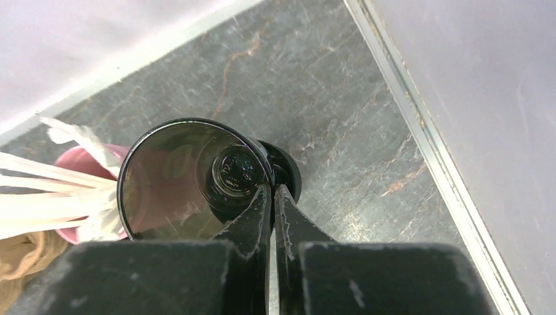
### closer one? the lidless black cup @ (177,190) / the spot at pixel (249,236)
The spot at pixel (249,236).

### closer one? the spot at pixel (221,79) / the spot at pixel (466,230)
The spot at pixel (466,230).

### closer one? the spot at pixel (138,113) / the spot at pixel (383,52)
The spot at pixel (383,52).

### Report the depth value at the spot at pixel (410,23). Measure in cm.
Roughly 34.1 centimeters.

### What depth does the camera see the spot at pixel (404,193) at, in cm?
Roughly 37.1 centimeters.

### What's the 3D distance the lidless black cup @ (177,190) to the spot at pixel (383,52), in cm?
Roughly 34.1 centimeters.

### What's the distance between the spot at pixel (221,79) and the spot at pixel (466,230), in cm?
Roughly 39.0 centimeters.

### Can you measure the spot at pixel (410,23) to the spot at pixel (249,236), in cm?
Roughly 36.2 centimeters.

